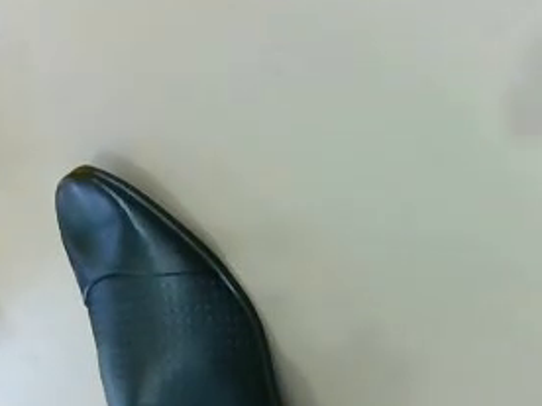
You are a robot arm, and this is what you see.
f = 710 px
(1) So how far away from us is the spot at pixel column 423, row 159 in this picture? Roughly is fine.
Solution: roughly 12 in
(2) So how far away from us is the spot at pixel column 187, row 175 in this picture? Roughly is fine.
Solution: roughly 15 in
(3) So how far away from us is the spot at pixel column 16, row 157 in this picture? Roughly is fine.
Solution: roughly 18 in
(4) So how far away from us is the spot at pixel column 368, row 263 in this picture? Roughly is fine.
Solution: roughly 13 in
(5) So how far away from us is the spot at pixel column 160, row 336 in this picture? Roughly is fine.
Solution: roughly 14 in
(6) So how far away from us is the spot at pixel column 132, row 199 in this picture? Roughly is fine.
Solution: roughly 15 in
